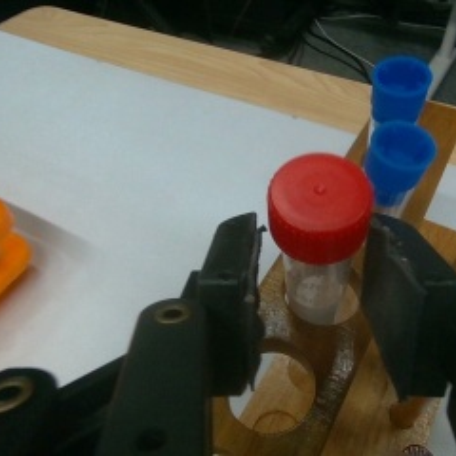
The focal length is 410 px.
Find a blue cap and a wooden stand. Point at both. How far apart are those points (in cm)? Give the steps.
Blue cap: pixel (401, 75), depth ≈ 11.9 cm
Wooden stand: pixel (323, 409), depth ≈ 9.8 cm
Difference in the image plane ≈ 9.1 cm
Depth difference = 11.9 - 9.8 = 2.1 cm
Total distance = √(difference in the image plane² + depth difference²) = √(9.1² + 2.1²) = 9.3 cm
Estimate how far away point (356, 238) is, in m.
0.067
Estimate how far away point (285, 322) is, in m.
0.109
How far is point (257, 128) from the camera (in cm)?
30.4
